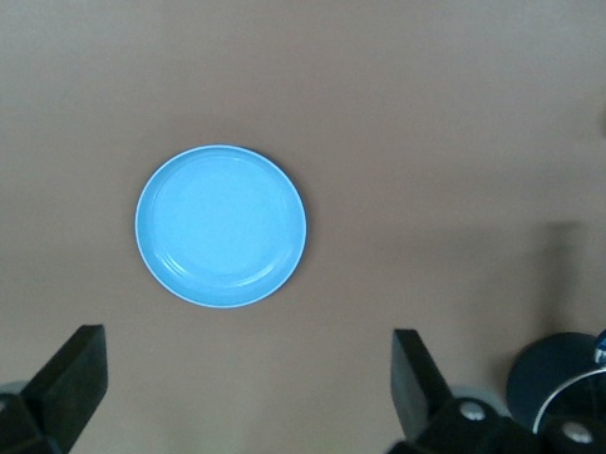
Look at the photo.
(1) How wide is the blue plate at <220, 218>, so I know how far to open the claw? Use cm.
Solution: Something like 19.9 cm.
